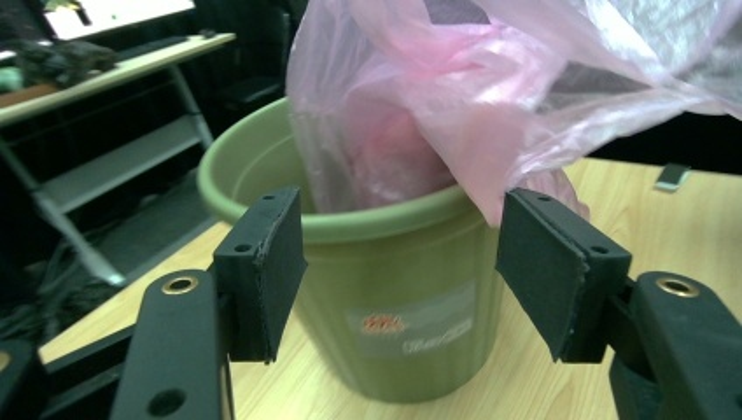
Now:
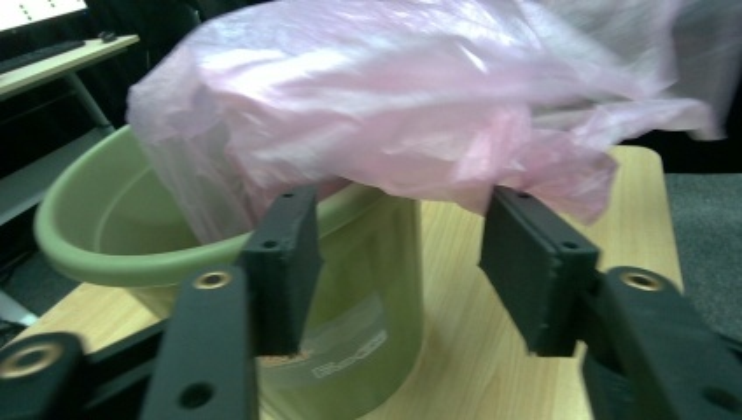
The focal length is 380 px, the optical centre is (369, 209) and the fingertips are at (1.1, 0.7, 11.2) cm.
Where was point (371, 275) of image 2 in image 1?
[474, 262]
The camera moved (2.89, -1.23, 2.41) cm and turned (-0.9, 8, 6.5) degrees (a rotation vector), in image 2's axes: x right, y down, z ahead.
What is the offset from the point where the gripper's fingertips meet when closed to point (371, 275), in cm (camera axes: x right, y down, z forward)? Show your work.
Match in image 1: (474, 262)
Lens distortion: small
With the camera's turn undone = (474, 262) rotated by (0.9, -8, -6.5) degrees = (423, 246)
Parallax in x = 423 − 371 = 52 px
Pixels from centre = 423 − 369 = 54 px
Depth = (focal length × move right − pixels from centre × move ahead) / parallax = (380 × 2.89 − 54 × 2.41) / 52 = (1098.2 − 130.14) / 52 = 968.06 / 52 = 18.6 cm
Right of the camera = (x − centre x) × depth / focal length = (371 − 369) × 18.6 / 380 = 0.1 cm
Down from the camera = (y − centre y) × depth / focal length = (275 − 209) × 18.6 / 380 = 3.2 cm
Offset = (right, down, depth) − fingertips = (0.1, 3.2, 18.6) − (1.1, 0.7, 11.2) = (-1.0, 2.5, 7.4) cm
If I closed now, would that point be between the fingertips? no
